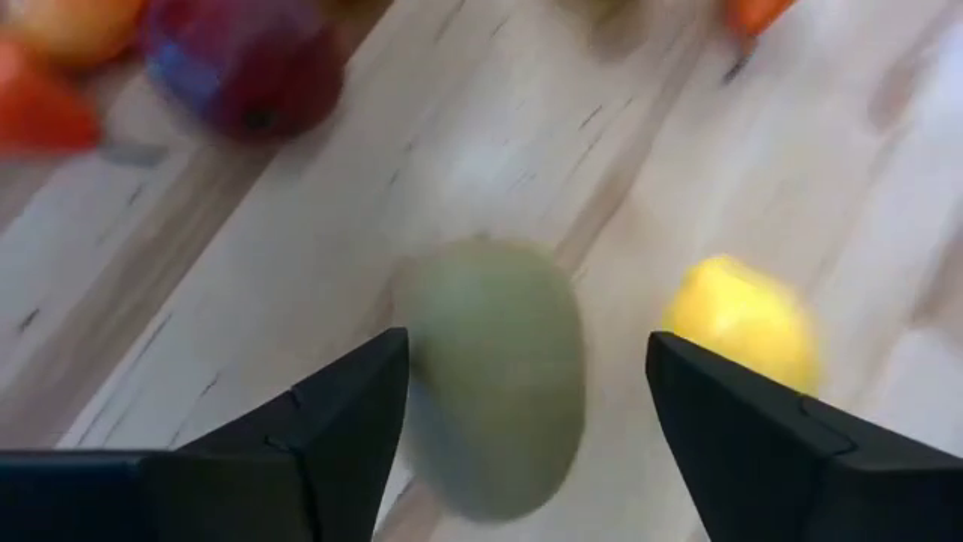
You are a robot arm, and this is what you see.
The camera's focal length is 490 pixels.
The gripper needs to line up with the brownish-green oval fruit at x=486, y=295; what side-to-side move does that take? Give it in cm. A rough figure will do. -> left 1
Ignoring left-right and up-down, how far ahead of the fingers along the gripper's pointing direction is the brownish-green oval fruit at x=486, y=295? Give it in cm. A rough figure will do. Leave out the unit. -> 5
